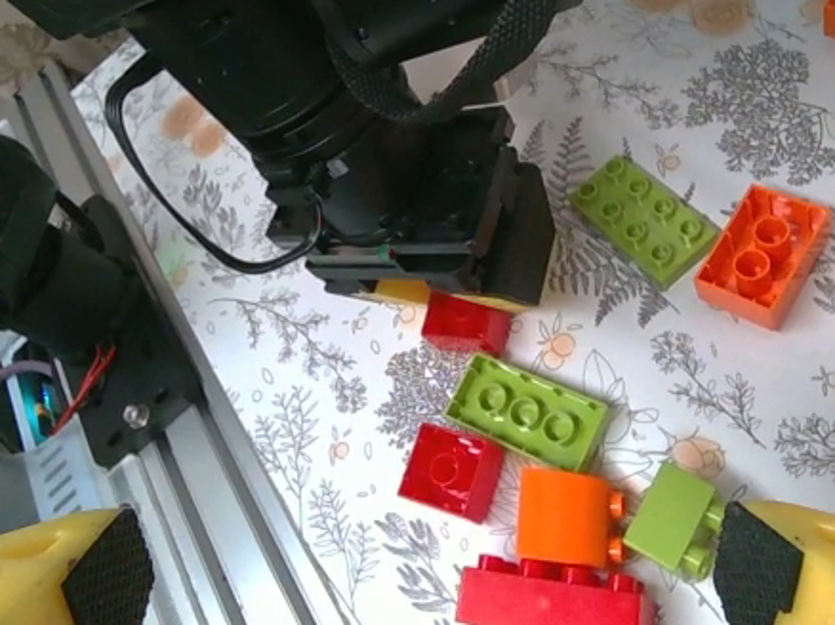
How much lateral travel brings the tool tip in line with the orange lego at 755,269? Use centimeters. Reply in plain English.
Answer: I need to move sideways to line up with the orange lego at 755,269, and the move is 13.0 cm right.
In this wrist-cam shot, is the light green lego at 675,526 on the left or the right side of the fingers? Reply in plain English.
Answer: With respect to the fingers, the light green lego at 675,526 is located on the right.
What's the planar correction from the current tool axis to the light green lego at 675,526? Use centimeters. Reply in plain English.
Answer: The alignment correction needed for the light green lego at 675,526 in the gripper's frame is 8.2 cm right and 11.1 cm down.
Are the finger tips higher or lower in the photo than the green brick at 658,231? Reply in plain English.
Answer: In the photo, the finger tips appear lower than the green brick at 658,231.
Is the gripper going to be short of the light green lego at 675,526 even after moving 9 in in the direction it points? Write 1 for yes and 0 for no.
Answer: 0
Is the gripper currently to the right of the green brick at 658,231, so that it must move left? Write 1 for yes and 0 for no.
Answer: 0
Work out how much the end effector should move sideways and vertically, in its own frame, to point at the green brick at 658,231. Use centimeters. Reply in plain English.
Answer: To line the gripper up with the green brick at 658,231 in its own frame, it should move 10.1 cm right and 5.3 cm down.
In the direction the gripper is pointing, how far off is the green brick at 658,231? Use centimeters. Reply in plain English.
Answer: Moving straight along its axis, the tool tip reaches the level of the green brick at 658,231 after 22.5 cm.
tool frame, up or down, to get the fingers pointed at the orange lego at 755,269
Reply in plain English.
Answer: In gripper coordinates, pointing straight at the orange lego at 755,269 requires the gripper to move down.
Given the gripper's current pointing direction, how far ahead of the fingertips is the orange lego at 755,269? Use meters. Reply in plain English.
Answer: Measured along the approach axis, the fingertips are short of the orange lego at 755,269 by 0.191 m.
